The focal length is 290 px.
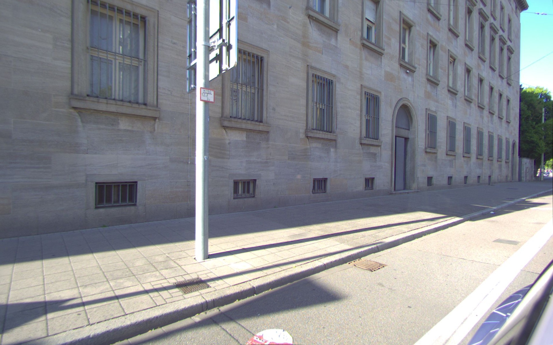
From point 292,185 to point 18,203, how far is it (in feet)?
22.4

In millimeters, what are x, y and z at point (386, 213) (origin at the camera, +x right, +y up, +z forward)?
(3410, -1289, 8592)

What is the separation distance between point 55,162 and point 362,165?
10430 millimetres

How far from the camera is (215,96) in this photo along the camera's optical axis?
443 centimetres

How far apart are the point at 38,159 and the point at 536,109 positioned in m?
59.6

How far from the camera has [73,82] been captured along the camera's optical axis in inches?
222

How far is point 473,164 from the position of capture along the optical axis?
2199 centimetres

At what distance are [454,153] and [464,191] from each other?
385 cm

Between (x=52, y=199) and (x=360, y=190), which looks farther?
(x=360, y=190)

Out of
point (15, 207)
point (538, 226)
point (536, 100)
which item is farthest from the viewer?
point (536, 100)

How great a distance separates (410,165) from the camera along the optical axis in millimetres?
15704

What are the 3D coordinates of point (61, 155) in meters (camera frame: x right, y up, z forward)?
(-4.07, 0.26, 5.51)

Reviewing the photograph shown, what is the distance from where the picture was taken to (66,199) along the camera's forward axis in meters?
5.57

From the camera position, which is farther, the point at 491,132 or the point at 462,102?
the point at 491,132

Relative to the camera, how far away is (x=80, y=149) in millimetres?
5703

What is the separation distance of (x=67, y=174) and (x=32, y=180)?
531 mm

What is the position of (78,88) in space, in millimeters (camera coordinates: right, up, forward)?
(-3838, 1533, 5655)

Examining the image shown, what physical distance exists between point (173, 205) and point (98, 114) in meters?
2.48

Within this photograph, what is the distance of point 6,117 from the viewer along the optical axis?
5.01 metres

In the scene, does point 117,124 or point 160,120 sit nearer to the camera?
point 117,124

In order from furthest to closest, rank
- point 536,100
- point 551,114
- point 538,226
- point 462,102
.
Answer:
point 551,114
point 536,100
point 462,102
point 538,226

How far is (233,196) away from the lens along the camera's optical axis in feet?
26.6

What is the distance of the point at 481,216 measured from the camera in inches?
369
